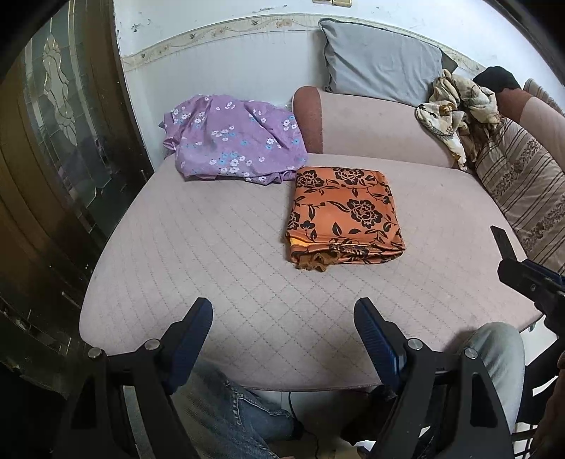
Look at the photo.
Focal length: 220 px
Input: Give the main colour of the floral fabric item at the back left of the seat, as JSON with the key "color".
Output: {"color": "purple"}
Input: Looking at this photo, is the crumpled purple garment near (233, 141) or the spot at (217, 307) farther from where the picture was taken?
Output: The crumpled purple garment near (233, 141)
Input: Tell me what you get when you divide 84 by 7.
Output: It's 12.
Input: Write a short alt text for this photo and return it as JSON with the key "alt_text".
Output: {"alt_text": "Wide-angle view from above of a pale quilted sofa seat with cushions and folded fabric on it, with black gripper fingers in the foreground."}
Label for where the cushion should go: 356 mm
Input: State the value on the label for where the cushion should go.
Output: The label gives 356 mm.
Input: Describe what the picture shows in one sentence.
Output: A wide-angle view looks down on a pale quilted sofa with cushions and fabric items on it, with black gripper fingers and someone's jeans in the foreground.
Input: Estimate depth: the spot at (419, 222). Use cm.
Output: 45.8 cm
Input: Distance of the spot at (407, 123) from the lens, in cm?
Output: 64.3 cm
